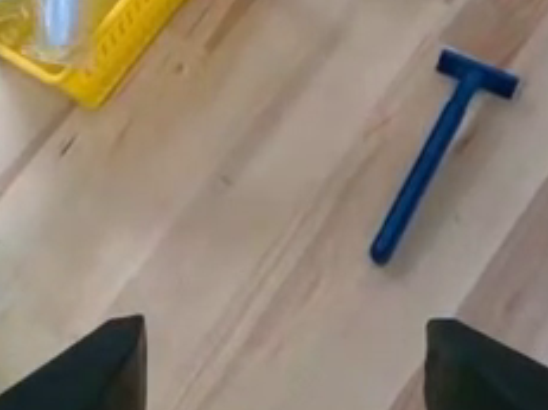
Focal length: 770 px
The spot at x=499, y=114 has a depth from the camera of 0.385 m.
The picture puts the spot at x=342, y=292 at a depth of 0.358 m.
The camera is separated from the spot at x=202, y=141 by 0.397 m.
The spot at x=463, y=69 is at a depth of 0.389 m.
Measured in 3D, the distance from the spot at x=323, y=332 to the spot at x=238, y=387 is 0.046 m.
Measured point to point, the spot at x=236, y=387 and the spot at x=342, y=292 are 0.066 m apart.
The z-distance from the camera to the spot at x=236, y=387 is 0.346 m.
